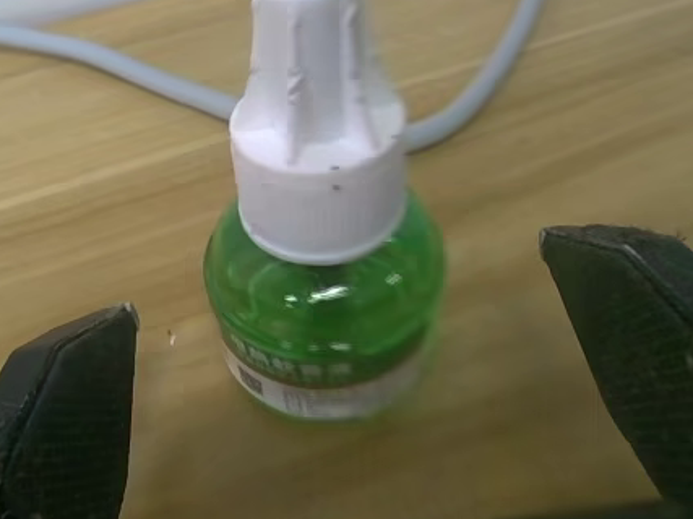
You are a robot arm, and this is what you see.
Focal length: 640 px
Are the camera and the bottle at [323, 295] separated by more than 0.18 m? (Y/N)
N

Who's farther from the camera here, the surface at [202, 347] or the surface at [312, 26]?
Looks like the surface at [202, 347].

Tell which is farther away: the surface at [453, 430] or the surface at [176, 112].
The surface at [176, 112] is the more distant one.

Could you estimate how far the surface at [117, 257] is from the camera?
That's 0.149 m.

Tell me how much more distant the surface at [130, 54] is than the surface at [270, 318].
Close to 0.113 m.

